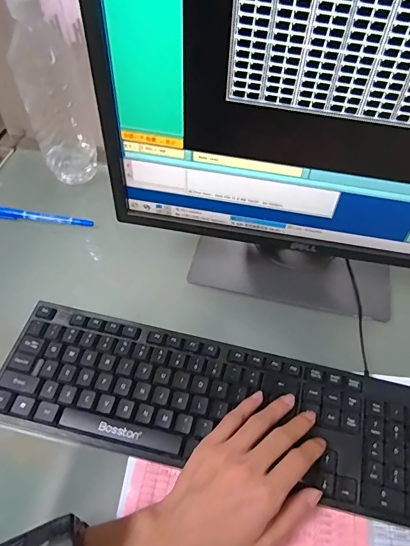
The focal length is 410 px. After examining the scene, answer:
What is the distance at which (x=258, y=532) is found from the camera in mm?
297

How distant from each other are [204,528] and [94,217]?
445 millimetres

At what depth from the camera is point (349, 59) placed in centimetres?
28.8

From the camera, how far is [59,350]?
41.4 cm

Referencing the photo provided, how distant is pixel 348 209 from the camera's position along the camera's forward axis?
38.4 centimetres

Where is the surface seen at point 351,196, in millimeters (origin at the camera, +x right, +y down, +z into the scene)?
(137, -71, 373)

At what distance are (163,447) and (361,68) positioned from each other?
34.8 cm

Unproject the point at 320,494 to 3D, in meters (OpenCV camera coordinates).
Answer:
(0.096, 0.184, 0.328)

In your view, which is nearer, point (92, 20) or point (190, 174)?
point (92, 20)

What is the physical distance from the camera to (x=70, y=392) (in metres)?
0.39

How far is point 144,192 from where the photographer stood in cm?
41.7

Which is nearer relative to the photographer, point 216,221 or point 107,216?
point 216,221

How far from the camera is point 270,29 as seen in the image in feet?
0.94

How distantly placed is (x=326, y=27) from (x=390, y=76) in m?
0.06

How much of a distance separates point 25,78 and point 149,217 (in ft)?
0.80

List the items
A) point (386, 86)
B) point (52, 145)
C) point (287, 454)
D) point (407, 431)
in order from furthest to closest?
point (52, 145)
point (407, 431)
point (287, 454)
point (386, 86)

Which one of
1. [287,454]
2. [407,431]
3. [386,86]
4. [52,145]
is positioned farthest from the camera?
[52,145]

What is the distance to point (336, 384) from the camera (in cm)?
39.3

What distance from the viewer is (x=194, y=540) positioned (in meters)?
0.29

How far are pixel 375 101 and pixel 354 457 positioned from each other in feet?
0.99

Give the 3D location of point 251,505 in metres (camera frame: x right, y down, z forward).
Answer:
(0.034, 0.171, 0.292)

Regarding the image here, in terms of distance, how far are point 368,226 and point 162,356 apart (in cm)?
24.3

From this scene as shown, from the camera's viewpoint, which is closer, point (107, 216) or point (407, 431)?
point (407, 431)
